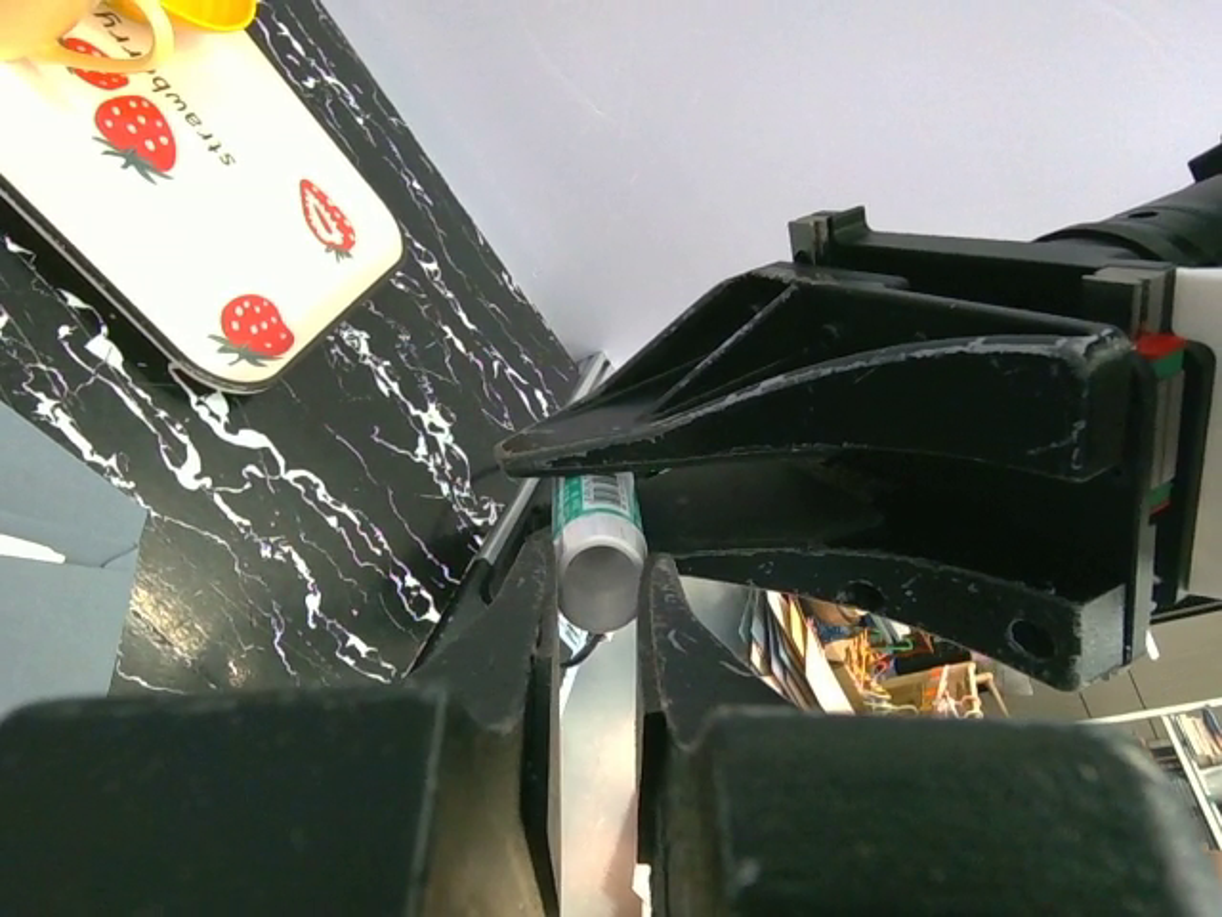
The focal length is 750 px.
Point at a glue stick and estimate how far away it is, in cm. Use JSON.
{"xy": [596, 514], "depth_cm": 14.4}
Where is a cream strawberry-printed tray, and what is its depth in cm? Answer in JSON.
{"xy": [188, 182], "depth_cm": 47.1}
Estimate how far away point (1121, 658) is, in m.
0.133
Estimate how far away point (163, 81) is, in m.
0.484
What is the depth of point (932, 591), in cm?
14.4
